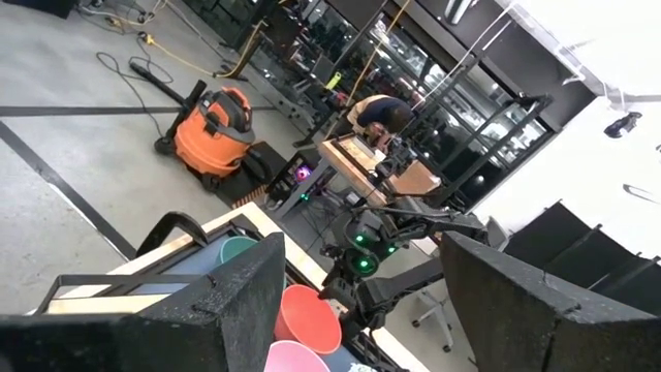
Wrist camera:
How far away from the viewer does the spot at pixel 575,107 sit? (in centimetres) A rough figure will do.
374
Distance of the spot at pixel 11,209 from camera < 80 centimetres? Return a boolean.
false
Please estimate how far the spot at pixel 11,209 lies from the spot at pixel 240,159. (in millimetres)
1221
